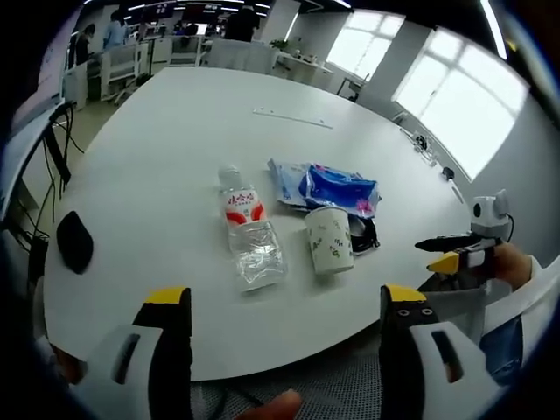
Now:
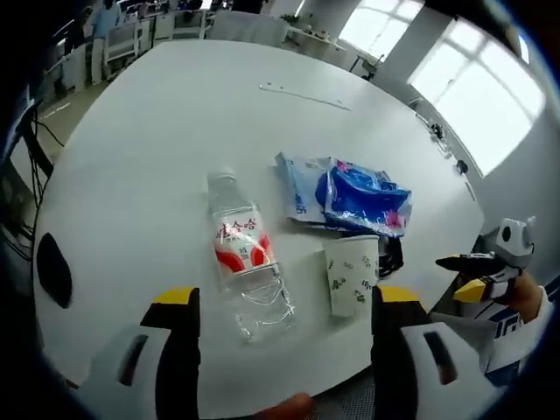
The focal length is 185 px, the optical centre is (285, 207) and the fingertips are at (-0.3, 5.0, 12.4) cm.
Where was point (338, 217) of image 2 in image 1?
[316, 202]
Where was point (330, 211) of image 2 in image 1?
[309, 197]
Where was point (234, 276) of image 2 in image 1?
[239, 229]
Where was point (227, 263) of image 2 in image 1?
[234, 219]
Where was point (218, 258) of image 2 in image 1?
[227, 217]
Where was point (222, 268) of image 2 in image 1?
[230, 223]
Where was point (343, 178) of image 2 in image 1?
[319, 175]
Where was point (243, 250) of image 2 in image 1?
[245, 211]
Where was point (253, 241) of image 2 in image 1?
[252, 206]
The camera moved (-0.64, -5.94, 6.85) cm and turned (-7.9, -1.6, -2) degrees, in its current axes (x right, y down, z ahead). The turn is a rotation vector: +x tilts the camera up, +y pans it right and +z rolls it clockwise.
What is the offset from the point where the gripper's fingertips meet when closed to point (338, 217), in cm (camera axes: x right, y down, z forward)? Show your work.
Match in image 1: (316, 202)
Lens distortion: small
Without the rotation = (316, 202) rotated by (7.9, 1.6, 2) degrees = (322, 177)
Disparity in y = 177 - 217 = -40 px
Pixels from centre = 177 - 207 = -30 px
Depth = (focal length * move down - pixels from centre * move ahead) / disparity = (185 * (-5.94) - (-30) * 6.85) / (-40) = (-1098.9 - (-205.5)) / (-40) = -893.4 / (-40) = 22.3 cm
Right of the camera = (x - centre x) * depth / focal length = (338 - 285) * 22.3 / 185 = 6.4 cm
Down from the camera = (y - centre y) * depth / focal length = (217 - 207) * 22.3 / 185 = 1.2 cm
From the fingertips = (right, down, depth) - fingertips = (6.4, 1.2, 22.3) - (-0.3, 5.0, 12.4) = (6.7, -3.8, 9.9) cm
If I closed now, would that point be between the fingertips? no
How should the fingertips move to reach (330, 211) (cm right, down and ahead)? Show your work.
Match in image 1: (309, 197)
Lens distortion: small
Without the rotation = (309, 197) rotated by (7.9, 1.6, 2) degrees = (316, 172)
Disparity in y = 172 - 211 = -39 px
Pixels from centre = 172 - 207 = -35 px
Depth = (focal length * move down - pixels from centre * move ahead) / disparity = (185 * (-5.94) - (-35) * 6.85) / (-39) = (-1098.9 - (-239.75)) / (-39) = -859.15 / (-39) = 22.0 cm
Right of the camera = (x - centre x) * depth / focal length = (330 - 285) * 22.0 / 185 = 5.4 cm
Down from the camera = (y - centre y) * depth / focal length = (211 - 207) * 22.0 / 185 = 0.5 cm
From the fingertips = (right, down, depth) - fingertips = (5.4, 0.5, 22.0) - (-0.3, 5.0, 12.4) = (5.7, -4.5, 9.6) cm
If I closed now, would that point be between the fingertips? no
